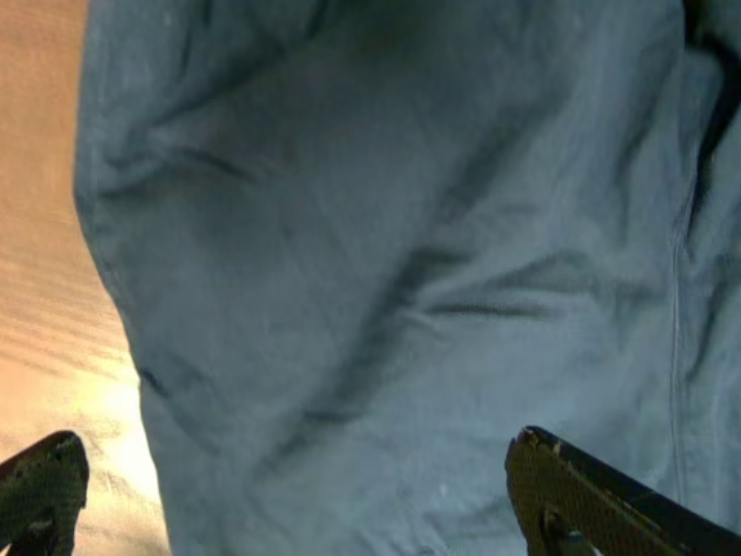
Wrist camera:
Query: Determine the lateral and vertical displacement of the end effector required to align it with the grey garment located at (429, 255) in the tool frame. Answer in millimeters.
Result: Right: 67 millimeters / down: 29 millimeters
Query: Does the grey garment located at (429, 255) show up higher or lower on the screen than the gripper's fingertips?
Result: Higher
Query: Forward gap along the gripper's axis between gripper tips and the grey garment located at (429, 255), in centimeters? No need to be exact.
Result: Around 16 centimeters
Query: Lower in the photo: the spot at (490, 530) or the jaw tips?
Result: The spot at (490, 530)
